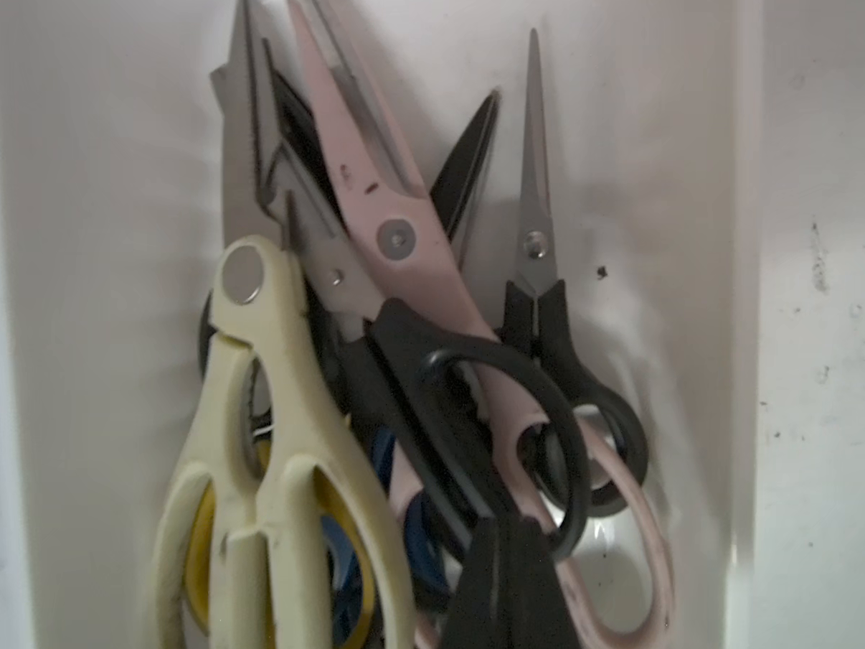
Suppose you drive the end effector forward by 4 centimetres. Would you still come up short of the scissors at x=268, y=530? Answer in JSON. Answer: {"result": false}
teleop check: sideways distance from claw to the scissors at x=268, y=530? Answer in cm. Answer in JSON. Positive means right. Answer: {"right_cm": -5.8}
